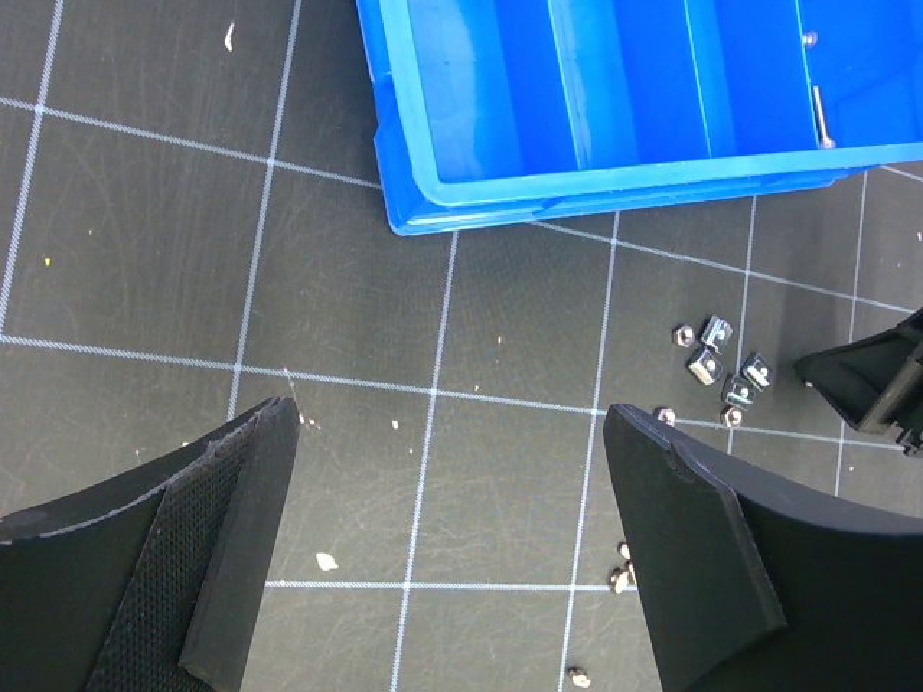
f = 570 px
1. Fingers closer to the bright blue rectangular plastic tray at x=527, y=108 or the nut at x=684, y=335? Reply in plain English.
Should be the bright blue rectangular plastic tray.
